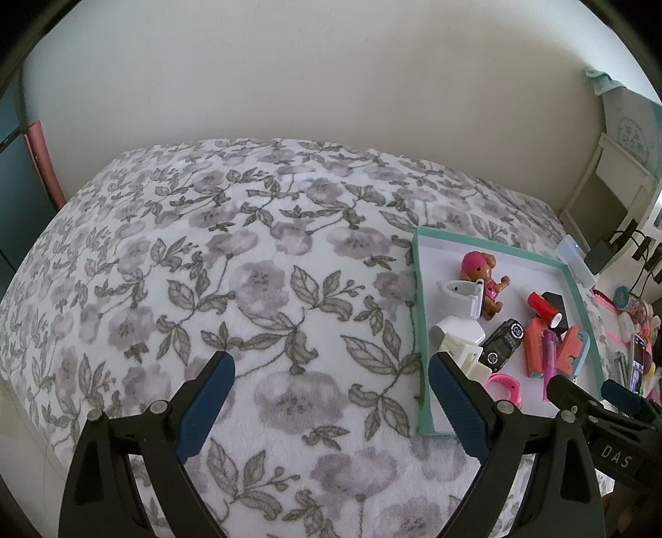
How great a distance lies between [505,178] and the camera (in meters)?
0.473

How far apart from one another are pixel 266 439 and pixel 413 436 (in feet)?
0.405

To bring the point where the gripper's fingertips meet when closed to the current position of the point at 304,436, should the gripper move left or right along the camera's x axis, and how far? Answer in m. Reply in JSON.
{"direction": "left", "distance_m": 0.020}

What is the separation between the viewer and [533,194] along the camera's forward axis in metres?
0.475

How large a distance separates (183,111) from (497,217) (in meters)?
0.774

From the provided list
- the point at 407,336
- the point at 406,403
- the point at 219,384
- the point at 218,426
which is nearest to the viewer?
the point at 219,384

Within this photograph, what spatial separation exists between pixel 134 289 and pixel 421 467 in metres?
0.366

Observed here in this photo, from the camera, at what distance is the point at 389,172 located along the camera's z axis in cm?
42.2

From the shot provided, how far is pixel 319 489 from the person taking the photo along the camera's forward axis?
6.03 inches

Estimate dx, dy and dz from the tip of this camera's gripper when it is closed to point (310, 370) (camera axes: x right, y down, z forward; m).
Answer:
(-0.017, 0.041, 0.085)

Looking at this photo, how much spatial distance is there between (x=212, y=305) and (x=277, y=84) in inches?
19.38

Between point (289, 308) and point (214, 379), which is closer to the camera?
point (214, 379)

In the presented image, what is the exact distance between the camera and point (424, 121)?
0.436 m

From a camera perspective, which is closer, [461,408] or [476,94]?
[461,408]

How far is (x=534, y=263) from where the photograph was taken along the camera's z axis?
296 mm

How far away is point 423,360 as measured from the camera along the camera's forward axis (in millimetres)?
206

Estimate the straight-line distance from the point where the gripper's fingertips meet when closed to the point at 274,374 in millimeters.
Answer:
105

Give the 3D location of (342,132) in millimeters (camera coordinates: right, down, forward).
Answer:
(28, -337, 490)

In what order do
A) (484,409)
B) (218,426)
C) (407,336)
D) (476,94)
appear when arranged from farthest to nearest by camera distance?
(476,94)
(407,336)
(218,426)
(484,409)

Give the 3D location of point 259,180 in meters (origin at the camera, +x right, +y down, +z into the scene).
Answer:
(-0.115, -0.170, 0.379)

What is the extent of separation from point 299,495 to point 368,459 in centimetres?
6.4

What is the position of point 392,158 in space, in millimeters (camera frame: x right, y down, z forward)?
(127, -256, 459)

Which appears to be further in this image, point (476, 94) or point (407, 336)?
point (476, 94)

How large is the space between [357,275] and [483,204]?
1.028 feet

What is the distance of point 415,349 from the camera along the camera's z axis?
23.1 cm

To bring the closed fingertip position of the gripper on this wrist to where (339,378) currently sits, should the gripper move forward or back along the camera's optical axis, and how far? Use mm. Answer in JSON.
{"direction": "forward", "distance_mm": 83}

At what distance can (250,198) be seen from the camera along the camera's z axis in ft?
1.167
